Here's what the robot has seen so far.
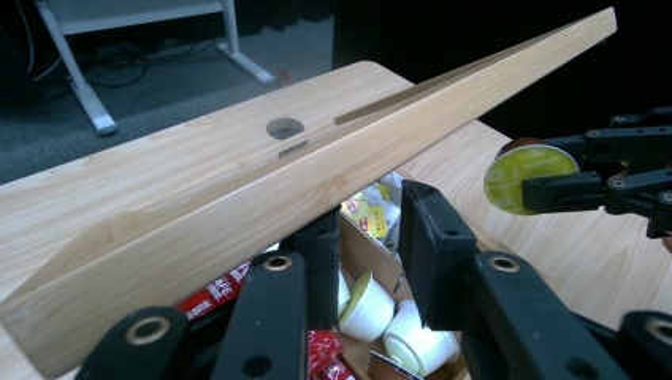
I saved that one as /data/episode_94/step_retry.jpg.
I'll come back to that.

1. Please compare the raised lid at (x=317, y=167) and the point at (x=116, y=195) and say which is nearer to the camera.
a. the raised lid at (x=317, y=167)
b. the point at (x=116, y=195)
a
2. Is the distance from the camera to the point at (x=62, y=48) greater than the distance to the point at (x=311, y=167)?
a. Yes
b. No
a
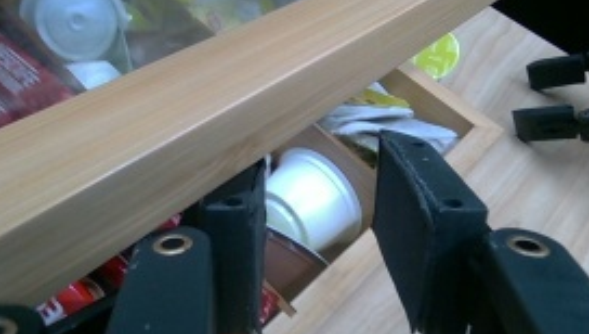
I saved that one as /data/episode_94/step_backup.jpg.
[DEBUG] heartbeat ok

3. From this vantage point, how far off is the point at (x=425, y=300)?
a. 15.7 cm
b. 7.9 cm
b
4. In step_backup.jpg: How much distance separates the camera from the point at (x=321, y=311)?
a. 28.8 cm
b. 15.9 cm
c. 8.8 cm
b
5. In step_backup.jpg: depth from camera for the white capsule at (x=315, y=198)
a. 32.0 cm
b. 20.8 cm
b
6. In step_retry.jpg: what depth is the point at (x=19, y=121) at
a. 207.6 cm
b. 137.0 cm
b
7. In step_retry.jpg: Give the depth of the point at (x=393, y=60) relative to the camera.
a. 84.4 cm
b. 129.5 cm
b
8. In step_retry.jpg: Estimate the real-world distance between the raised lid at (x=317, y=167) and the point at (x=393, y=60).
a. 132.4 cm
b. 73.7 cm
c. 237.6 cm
a
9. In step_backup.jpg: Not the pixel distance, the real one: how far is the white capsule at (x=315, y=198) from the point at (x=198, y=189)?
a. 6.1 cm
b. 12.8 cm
b
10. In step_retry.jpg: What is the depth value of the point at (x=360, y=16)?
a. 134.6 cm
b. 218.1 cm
a
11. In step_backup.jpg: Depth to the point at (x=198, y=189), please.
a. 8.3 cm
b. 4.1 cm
a
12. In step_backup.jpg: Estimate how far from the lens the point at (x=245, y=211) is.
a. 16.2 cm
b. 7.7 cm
b
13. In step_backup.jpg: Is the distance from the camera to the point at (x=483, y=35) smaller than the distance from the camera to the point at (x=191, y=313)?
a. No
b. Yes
a
